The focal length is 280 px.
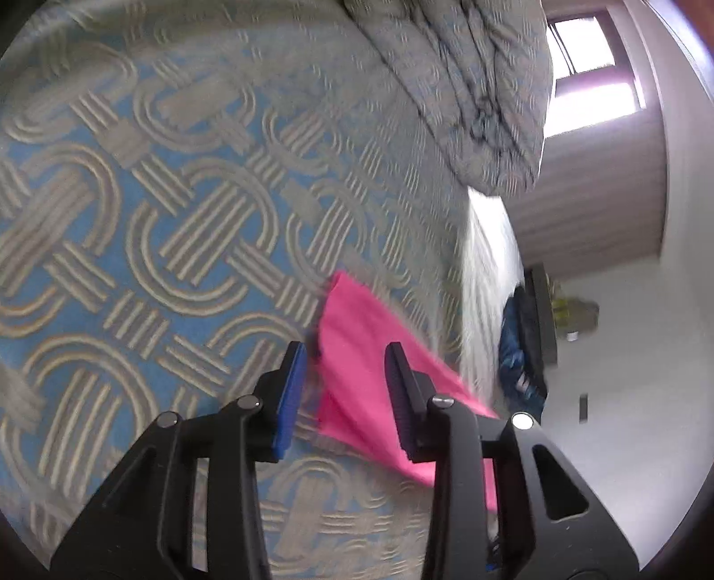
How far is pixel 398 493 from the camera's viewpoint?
0.573 feet

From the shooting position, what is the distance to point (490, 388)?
1.282 ft

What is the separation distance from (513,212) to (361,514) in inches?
91.75

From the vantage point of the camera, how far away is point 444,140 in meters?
0.439

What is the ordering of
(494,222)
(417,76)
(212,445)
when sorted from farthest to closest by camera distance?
(494,222) > (417,76) > (212,445)

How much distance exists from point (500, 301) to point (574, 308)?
7.616ft

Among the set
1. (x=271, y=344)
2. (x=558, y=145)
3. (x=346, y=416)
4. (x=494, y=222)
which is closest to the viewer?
(x=271, y=344)

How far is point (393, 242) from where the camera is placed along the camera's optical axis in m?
0.237

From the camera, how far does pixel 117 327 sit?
0.075m

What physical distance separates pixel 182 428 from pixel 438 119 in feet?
1.759

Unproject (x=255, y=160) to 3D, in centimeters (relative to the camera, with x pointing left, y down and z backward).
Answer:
(5.1, -7.1, -14.1)

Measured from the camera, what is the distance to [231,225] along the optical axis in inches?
4.86

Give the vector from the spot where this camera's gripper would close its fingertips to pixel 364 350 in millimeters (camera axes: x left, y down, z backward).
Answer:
(-13, 7, -41)

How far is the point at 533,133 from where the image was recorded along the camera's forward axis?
0.374 metres

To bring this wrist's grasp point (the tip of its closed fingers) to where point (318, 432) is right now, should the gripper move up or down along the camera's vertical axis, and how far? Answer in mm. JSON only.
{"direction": "down", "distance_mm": 47}

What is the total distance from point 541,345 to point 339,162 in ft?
7.936

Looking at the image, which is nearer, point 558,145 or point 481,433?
point 481,433

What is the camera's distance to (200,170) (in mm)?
114

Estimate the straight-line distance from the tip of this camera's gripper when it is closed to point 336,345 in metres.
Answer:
0.026

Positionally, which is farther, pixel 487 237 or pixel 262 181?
pixel 487 237

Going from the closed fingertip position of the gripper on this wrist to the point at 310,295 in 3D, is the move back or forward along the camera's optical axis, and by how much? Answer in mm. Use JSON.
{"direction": "forward", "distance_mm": 23}

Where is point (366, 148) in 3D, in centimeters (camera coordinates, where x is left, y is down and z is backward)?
(-2.0, -12.8, -23.7)

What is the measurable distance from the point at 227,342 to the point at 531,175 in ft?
1.924

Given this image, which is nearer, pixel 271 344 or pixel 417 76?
pixel 271 344

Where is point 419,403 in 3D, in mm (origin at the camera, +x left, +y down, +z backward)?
(-23, 37, -77)

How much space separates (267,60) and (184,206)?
15.3cm

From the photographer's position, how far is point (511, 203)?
1830 millimetres
